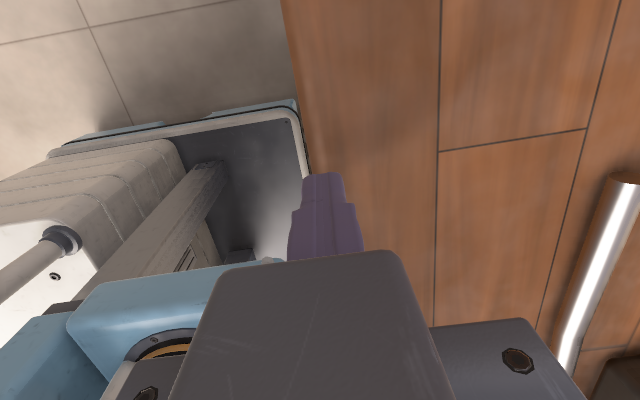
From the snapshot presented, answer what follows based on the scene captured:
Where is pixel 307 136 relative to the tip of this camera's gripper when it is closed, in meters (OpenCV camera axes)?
(-0.010, -0.032, 0.018)

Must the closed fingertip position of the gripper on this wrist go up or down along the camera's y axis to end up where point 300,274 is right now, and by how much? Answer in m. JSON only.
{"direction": "down", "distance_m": 0.019}

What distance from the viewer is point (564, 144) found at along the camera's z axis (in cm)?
18.8

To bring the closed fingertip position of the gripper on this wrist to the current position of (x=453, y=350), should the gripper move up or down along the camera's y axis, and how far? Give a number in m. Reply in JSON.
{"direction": "down", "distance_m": 0.035}

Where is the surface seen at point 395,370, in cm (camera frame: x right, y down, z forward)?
(0.8, 1.8, 3.2)

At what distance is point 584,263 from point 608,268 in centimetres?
1.3

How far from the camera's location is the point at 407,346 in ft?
0.112

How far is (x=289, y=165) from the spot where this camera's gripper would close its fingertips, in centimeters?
67.5

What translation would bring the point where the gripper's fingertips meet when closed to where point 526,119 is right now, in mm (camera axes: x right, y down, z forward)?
(121, -40, 11)

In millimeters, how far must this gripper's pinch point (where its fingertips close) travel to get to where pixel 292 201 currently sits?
722

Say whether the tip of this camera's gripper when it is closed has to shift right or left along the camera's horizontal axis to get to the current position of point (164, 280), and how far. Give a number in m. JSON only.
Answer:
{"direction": "left", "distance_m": 0.130}

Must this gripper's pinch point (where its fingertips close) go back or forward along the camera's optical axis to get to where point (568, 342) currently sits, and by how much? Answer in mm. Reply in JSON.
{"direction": "forward", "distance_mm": 81}

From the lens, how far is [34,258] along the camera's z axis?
400 mm

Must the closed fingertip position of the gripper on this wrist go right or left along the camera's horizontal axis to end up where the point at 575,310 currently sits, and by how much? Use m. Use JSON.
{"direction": "right", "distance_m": 0.196}

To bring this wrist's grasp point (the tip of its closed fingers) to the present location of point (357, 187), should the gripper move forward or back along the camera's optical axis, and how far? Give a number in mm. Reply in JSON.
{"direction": "forward", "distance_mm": 29}

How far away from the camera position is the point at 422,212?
0.208 meters

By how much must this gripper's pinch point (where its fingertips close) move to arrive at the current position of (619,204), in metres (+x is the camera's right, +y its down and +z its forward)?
(0.186, 0.010, 0.021)

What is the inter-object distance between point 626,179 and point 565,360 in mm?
168

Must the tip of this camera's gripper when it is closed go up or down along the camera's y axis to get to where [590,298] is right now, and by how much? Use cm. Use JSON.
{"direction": "down", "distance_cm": 8.0}
